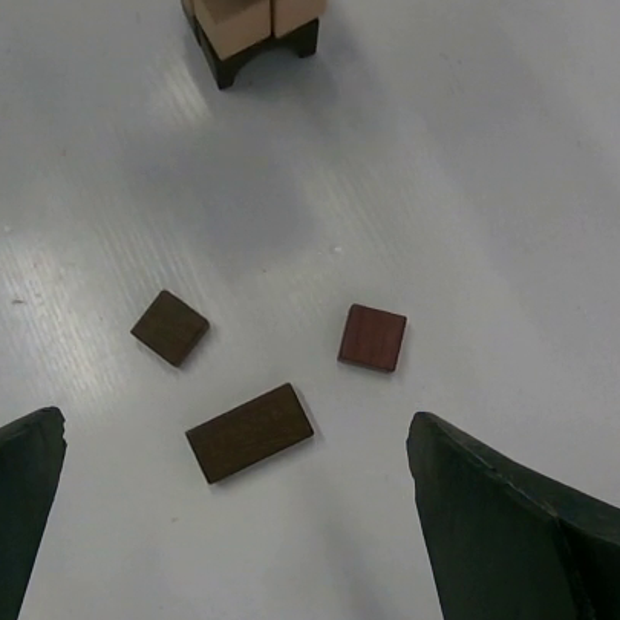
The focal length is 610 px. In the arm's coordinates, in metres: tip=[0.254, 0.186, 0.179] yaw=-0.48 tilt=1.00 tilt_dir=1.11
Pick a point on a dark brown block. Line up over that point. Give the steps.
Dark brown block: pixel (268, 424)
Spot straight below the gripper: (257, 424)
Offset right in the picture ≈ 0.005 m
Offset up in the picture ≈ 0.001 m
Picture right, in the arm's axes = (cos(yaw), sin(yaw)) = (cos(-0.48), sin(-0.48)) = (0.887, -0.462)
Picture up, in the arm's axes = (-sin(yaw), cos(yaw)) = (0.462, 0.887)
Move = offset right × picture right + offset up × picture up = 0.005 × (0.887, -0.462) + 0.001 × (0.462, 0.887) = (0.005, -0.001) m
Goal = tip + move = (0.254, 0.186) + (0.005, -0.001) = (0.259, 0.185) m
Distance to move = √(0.005² + (-0.001)²) = 0.005 m
Lined up before the move (within 0.02 m)? 0.005 < 0.02, so yes
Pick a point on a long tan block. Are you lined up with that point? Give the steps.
Long tan block: pixel (231, 11)
Spot straight below the gripper: (257, 424)
Offset right in the picture ≈ -0.012 m
Offset up in the picture ≈ 0.193 m
Picture right, in the arm's axes = (cos(yaw), sin(yaw)) = (cos(-0.48), sin(-0.48)) = (0.887, -0.462)
Picture up, in the arm's axes = (-sin(yaw), cos(yaw)) = (0.462, 0.887)
Move = offset right × picture right + offset up × picture up = -0.012 × (0.887, -0.462) + 0.193 × (0.462, 0.887) = (0.079, 0.177) m
Goal = tip + move = (0.254, 0.186) + (0.079, 0.177) = (0.333, 0.363) m
Distance to move = √(0.079² + 0.177²) = 0.194 m
Lined up (within 0.02 m)? 0.194 ≥ 0.02, so no
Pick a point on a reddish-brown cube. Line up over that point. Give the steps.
Reddish-brown cube: pixel (374, 332)
Spot straight below the gripper: (257, 424)
Offset right in the picture ≈ 0.059 m
Offset up in the picture ≈ 0.047 m
Picture right, in the arm's axes = (cos(yaw), sin(yaw)) = (cos(-0.48), sin(-0.48)) = (0.887, -0.462)
Picture up, in the arm's axes = (-sin(yaw), cos(yaw)) = (0.462, 0.887)
Move = offset right × picture right + offset up × picture up = 0.059 × (0.887, -0.462) + 0.047 × (0.462, 0.887) = (0.074, 0.014) m
Goal = tip + move = (0.254, 0.186) + (0.074, 0.014) = (0.328, 0.200) m
Distance to move = √(0.074² + 0.014²) = 0.075 m
Lined up before the move (within 0.02 m)? 0.075 ≥ 0.02, so no
